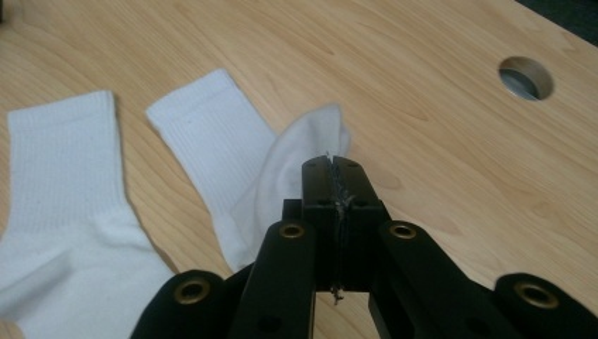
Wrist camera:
| camera range to point x=402, y=45 | 27.9cm |
| point x=86, y=194 ↔ point x=492, y=129 distance | 30.9cm |
| more distant of point x=492, y=129 / point x=502, y=286 | Point x=492, y=129 |
